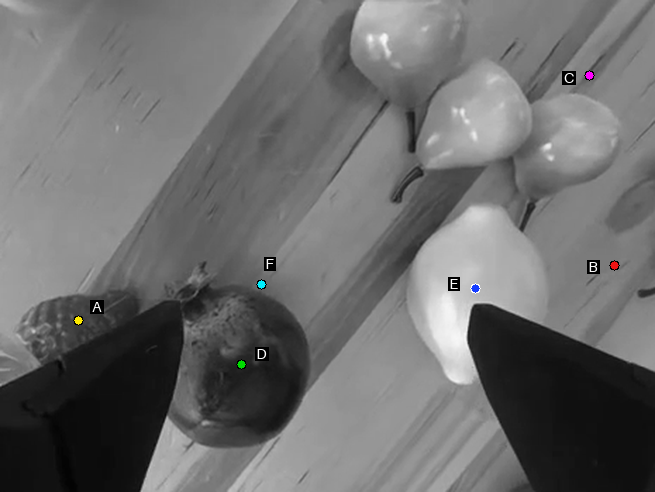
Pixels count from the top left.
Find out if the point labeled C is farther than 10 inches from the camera no
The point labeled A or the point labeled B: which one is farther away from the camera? the point labeled B
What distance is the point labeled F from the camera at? approx. 6.2 inches
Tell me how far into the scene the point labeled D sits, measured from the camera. approx. 4.7 inches
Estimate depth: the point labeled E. approx. 5.6 inches
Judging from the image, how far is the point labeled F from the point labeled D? approx. 1.7 inches
